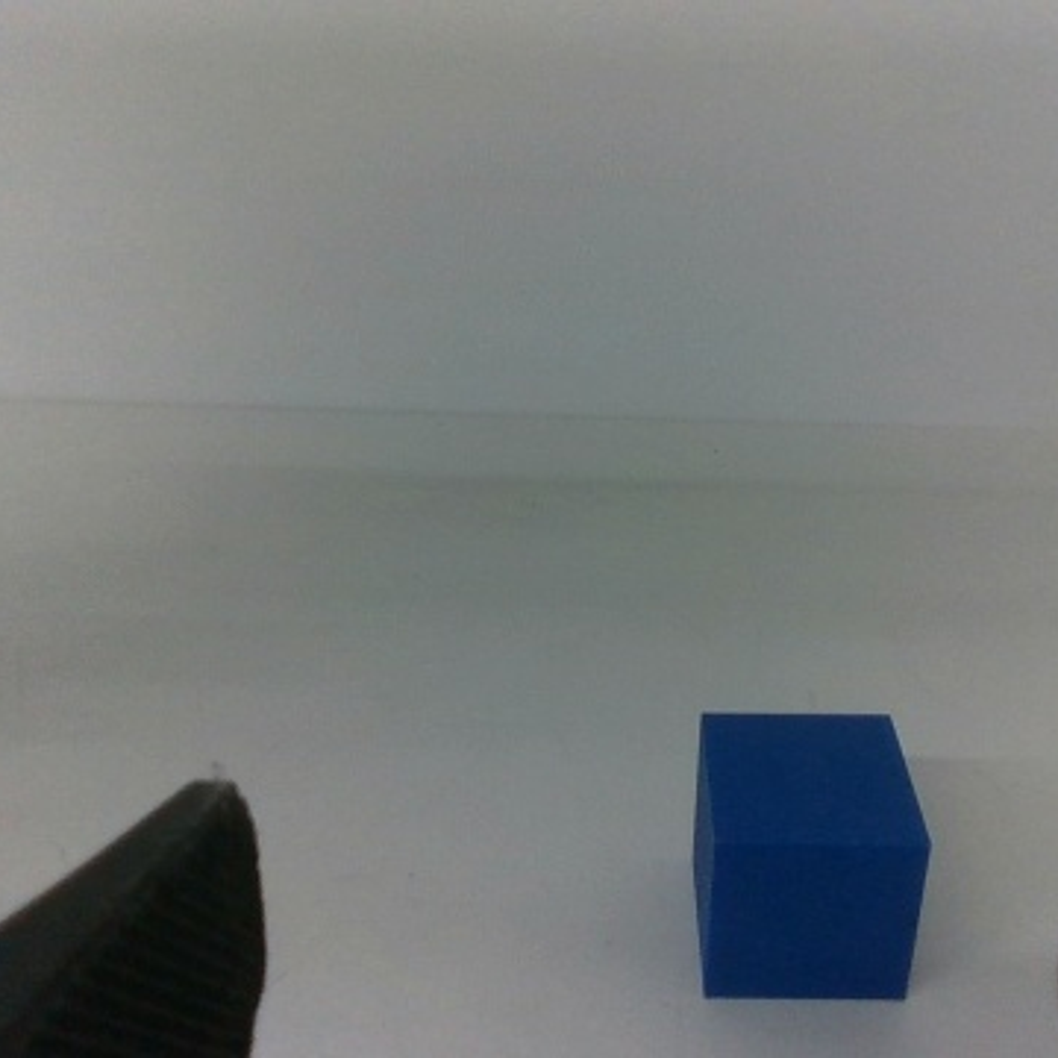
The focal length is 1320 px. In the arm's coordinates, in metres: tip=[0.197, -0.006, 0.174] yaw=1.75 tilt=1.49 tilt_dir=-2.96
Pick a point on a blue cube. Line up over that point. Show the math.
Blue cube: at (812, 853)
Spot straight below the gripper: below the picture
Error right in the picture ≈ 0.045 m
Error up in the picture ≈ 0.152 m
Picture right, in the arm's axes = (cos(yaw), sin(yaw)) = (cos(1.75), sin(1.75)) = (-0.178, 0.984)
Picture up, in the arm's axes = (-sin(yaw), cos(yaw)) = (-0.984, -0.178)
Move = error right * picture right + error up * picture up = 0.045 * (-0.178, 0.984) + 0.152 * (-0.984, -0.178) = (-0.158, 0.017) m
Goal = tip + move = (0.197, -0.006) + (-0.158, 0.017) = (0.039, 0.011) m
Length of the move = sqrt((-0.158)^2 + 0.017^2) = 0.159 m
Lined up before moving (within 0.02 m)? 0.159 >= 0.02, so no
